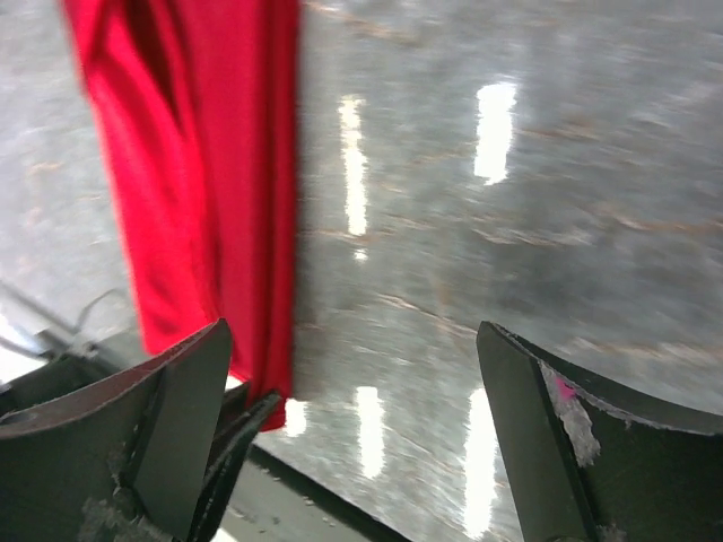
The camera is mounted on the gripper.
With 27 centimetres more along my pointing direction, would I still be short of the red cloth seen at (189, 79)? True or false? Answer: false
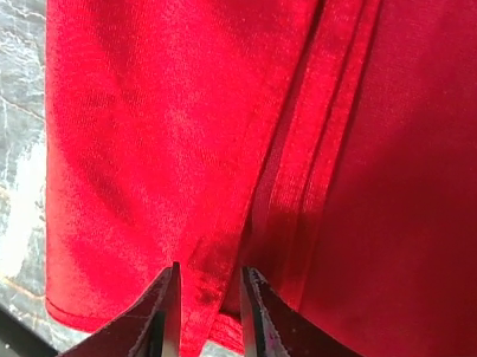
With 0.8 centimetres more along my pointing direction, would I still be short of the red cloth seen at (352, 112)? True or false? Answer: true
